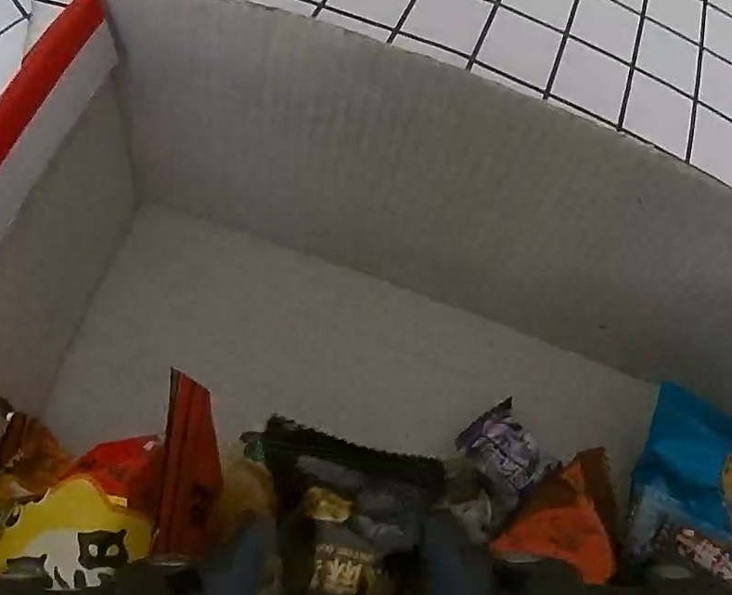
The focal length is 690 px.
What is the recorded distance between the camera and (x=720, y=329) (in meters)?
0.211

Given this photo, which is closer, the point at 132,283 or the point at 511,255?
the point at 511,255

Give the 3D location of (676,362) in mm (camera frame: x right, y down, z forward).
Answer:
(115, 22, 238)

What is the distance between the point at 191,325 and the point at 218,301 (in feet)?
0.043

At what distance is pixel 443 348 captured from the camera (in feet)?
0.828

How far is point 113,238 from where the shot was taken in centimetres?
24.0

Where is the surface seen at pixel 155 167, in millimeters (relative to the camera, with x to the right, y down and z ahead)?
(-74, -47, 236)

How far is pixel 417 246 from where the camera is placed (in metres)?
0.234

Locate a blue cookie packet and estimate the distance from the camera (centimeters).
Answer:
[689, 476], 20.1 centimeters

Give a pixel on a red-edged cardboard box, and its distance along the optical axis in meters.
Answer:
(447, 187), 0.206 meters

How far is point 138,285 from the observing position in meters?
0.246

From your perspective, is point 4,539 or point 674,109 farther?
point 674,109

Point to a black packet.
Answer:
(353,530)

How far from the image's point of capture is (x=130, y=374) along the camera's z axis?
0.768 ft

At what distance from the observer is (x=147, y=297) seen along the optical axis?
24.5 cm

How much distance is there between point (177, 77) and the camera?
19.5 cm

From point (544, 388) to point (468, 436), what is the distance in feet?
0.142

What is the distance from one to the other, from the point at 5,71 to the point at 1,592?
0.274m

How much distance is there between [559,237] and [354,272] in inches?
3.26

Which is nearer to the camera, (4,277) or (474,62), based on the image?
(4,277)
